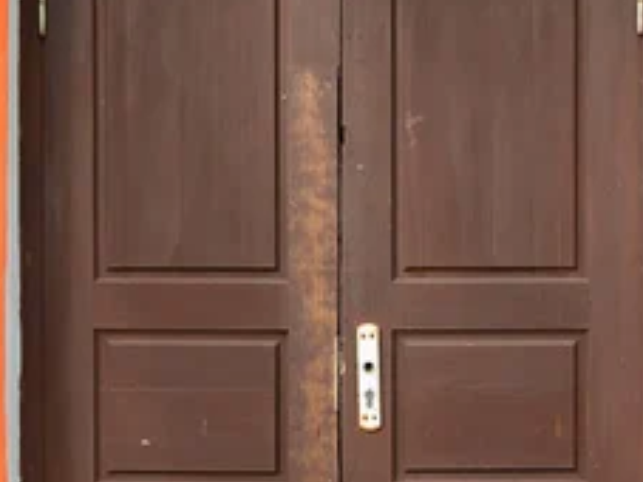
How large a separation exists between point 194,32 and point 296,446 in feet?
3.60

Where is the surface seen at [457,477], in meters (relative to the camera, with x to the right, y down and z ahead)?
(0.35, 0.61, 5.84)

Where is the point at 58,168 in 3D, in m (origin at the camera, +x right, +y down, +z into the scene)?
(-0.68, -0.19, 5.85)

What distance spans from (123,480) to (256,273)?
64 cm

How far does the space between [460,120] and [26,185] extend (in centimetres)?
113

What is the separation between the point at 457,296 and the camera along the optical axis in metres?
5.81

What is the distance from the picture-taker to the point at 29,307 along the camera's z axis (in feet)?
19.1

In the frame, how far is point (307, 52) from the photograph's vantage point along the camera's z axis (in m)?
5.81

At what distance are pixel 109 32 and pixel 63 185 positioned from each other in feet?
1.35

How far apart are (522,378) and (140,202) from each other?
1.09 metres

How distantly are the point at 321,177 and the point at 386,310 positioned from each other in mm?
381

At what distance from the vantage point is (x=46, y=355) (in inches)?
230

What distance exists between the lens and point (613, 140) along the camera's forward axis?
19.1 feet

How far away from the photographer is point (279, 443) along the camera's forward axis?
5835 mm

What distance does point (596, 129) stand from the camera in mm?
5823

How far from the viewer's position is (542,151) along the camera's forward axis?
19.1 feet

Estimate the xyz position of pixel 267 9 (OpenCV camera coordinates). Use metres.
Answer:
(-0.14, -0.59, 5.83)

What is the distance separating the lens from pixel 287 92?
5818 mm
